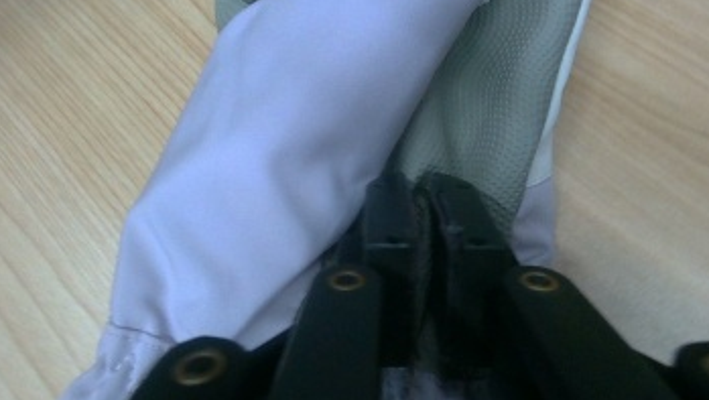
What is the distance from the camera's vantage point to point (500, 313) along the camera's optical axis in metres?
0.071

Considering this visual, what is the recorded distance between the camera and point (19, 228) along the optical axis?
0.448 feet

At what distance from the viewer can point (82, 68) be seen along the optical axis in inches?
5.98

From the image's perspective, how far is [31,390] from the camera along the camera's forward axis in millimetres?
121

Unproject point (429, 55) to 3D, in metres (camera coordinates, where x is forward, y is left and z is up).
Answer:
(0.088, -0.015, 0.029)

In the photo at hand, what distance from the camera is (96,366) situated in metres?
0.096

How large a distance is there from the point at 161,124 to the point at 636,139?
0.141 m

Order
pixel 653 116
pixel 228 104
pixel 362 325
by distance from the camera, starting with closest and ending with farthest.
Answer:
1. pixel 362 325
2. pixel 228 104
3. pixel 653 116

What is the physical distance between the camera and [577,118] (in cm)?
12.3

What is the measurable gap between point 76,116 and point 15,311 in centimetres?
6.2

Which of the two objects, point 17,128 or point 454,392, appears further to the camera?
point 17,128

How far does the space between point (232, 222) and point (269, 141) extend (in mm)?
16

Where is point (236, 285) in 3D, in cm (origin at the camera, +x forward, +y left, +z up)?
(8.1, 2.1, -1.5)

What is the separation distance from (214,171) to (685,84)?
0.429ft

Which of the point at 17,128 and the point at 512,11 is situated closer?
the point at 512,11

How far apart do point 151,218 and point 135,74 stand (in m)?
0.085

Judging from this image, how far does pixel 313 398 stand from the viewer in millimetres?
51

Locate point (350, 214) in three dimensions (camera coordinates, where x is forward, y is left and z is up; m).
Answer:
(0.089, 0.001, -0.003)

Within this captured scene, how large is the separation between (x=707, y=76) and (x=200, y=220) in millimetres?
142

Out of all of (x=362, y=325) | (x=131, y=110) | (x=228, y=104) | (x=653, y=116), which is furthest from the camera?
(x=131, y=110)

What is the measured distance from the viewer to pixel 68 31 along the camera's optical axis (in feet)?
0.517

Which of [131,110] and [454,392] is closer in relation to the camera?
[454,392]

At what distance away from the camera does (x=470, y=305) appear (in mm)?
76
